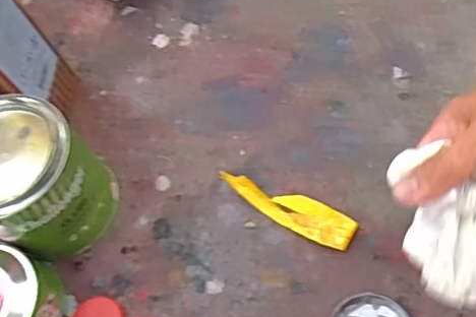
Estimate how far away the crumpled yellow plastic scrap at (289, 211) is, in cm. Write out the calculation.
Opposite edges: (219, 173), (352, 240)
Real size: about 14.4 cm
Apparent size = sqrt((352 - 219)^2 + (240 - 173)^2) = 149 px
Focal length: about 580 px
Depth = focal length * real size / apparent size = 580 * 14.4 / 149 = 56.1 cm
